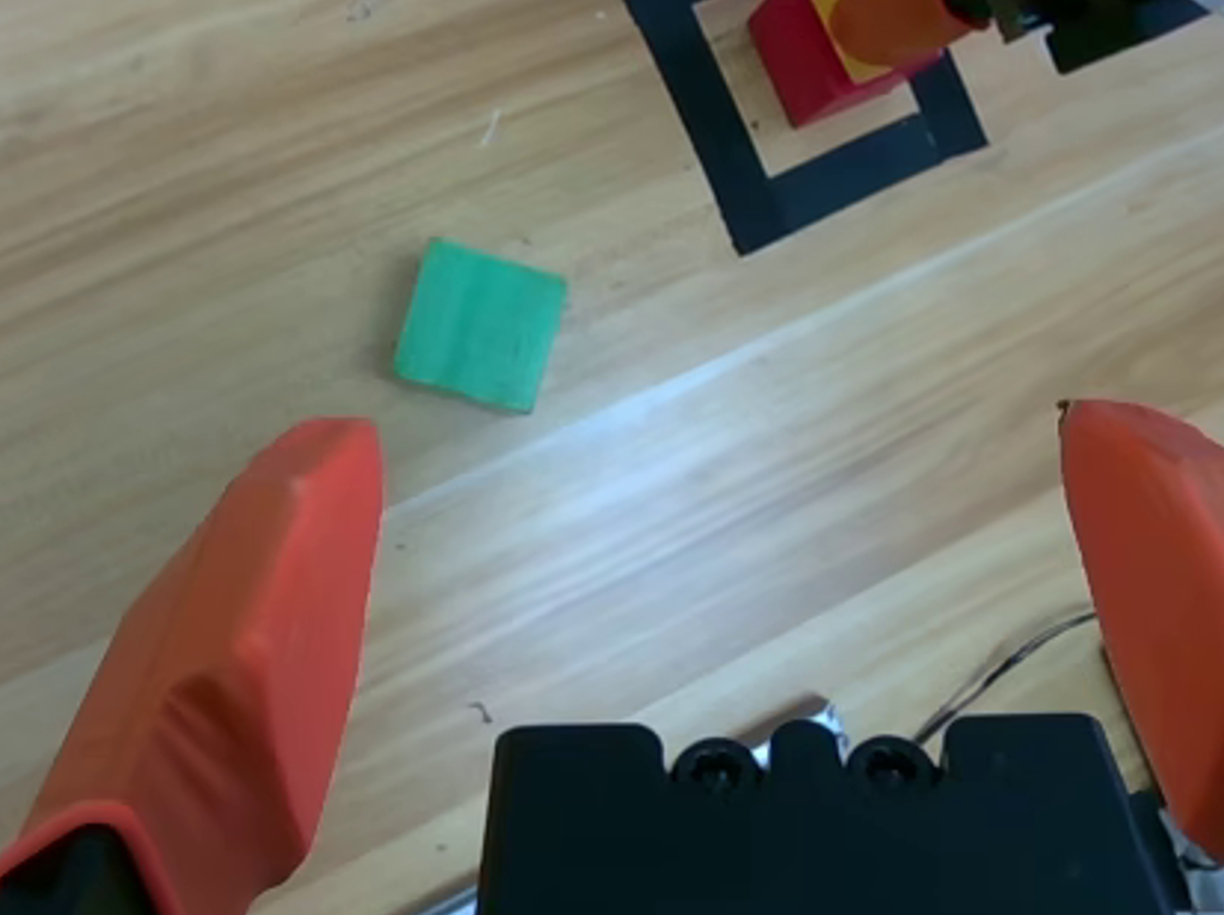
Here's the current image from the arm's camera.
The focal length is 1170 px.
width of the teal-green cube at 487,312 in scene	4.0 centimeters
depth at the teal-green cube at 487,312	32.5 centimeters
